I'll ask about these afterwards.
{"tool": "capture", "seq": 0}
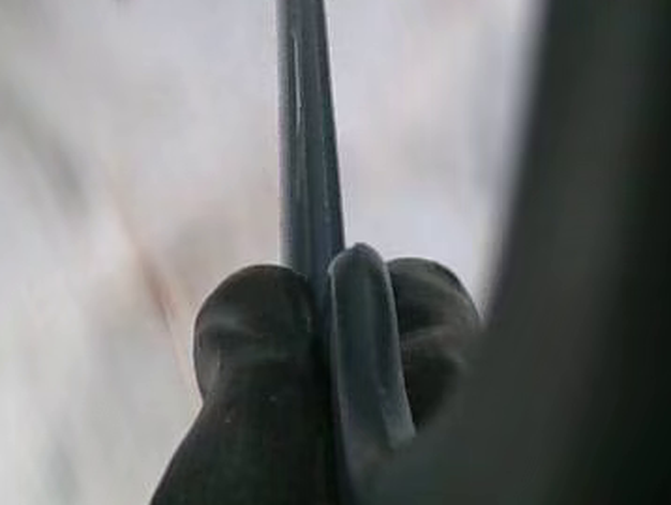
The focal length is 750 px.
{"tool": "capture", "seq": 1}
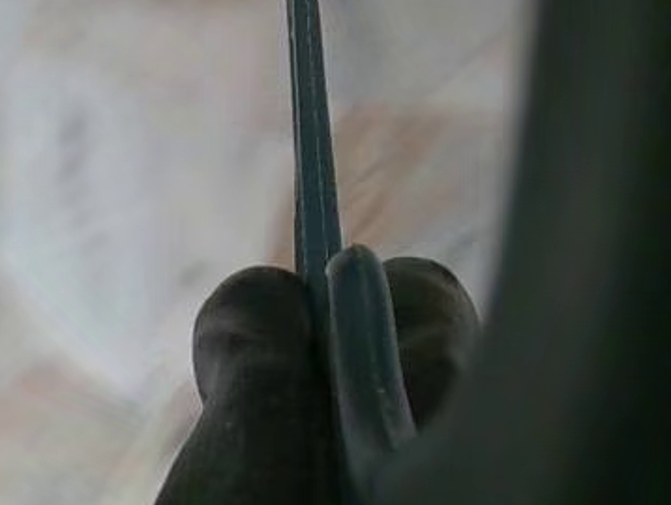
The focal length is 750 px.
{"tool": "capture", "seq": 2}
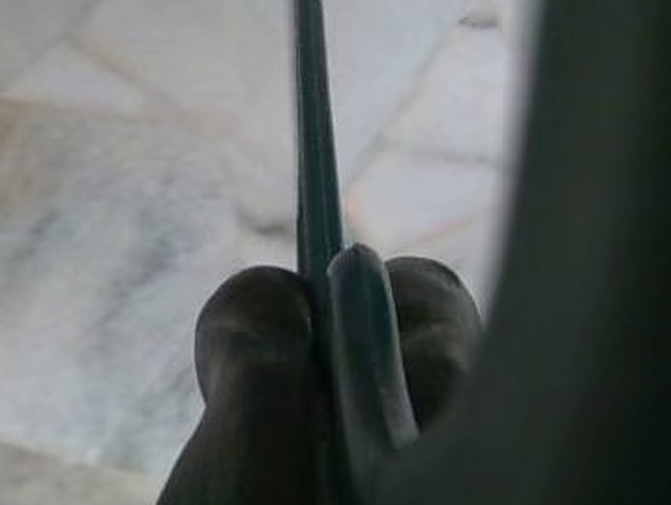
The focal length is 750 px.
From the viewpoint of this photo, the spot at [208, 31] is 63.8cm away.
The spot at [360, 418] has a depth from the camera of 8.4cm.
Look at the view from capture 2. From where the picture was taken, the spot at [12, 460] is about 63.4cm away.
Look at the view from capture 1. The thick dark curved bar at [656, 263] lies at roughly 11.2cm from the camera.
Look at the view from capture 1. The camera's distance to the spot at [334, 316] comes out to 9.2cm.
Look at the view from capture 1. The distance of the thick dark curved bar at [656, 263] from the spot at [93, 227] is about 73.9cm.
